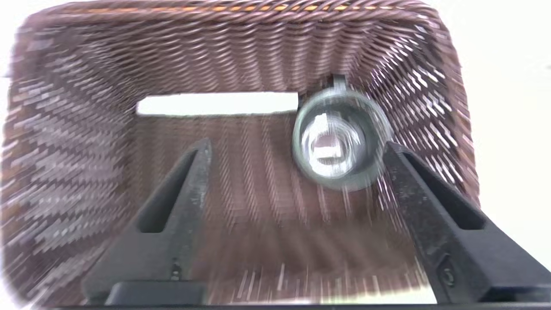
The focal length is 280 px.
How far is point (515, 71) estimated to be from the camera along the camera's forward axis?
318 mm

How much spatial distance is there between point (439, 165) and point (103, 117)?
0.921 feet

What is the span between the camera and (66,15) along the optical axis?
0.18 meters

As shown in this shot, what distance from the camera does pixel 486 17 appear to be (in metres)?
0.33

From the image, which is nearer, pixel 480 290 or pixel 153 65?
pixel 480 290

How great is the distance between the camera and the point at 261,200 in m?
0.27

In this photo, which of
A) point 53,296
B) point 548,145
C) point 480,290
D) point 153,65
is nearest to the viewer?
point 480,290

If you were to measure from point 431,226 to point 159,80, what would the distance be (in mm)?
252

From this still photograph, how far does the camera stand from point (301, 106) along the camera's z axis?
286mm

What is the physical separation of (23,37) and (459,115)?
0.30 m

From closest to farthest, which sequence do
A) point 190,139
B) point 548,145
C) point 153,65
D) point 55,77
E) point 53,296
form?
point 53,296 < point 55,77 < point 153,65 < point 190,139 < point 548,145

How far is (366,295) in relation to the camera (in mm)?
165

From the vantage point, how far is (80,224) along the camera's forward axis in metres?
0.21

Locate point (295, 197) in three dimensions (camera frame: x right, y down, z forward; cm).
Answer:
(1.9, 3.9, 27.0)

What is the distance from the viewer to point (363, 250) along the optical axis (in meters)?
0.21

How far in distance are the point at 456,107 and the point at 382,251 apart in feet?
0.38

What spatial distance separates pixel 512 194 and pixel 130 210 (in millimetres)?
389

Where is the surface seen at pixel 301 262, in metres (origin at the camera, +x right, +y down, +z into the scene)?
(0.019, 0.075, 0.197)

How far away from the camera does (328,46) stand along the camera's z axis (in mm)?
228

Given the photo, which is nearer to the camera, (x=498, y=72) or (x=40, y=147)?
(x=40, y=147)

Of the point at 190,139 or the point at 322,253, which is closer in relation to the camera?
the point at 322,253

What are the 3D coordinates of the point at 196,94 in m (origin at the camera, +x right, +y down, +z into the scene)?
(-0.080, -0.064, 0.286)

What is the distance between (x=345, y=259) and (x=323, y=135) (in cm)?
12.6
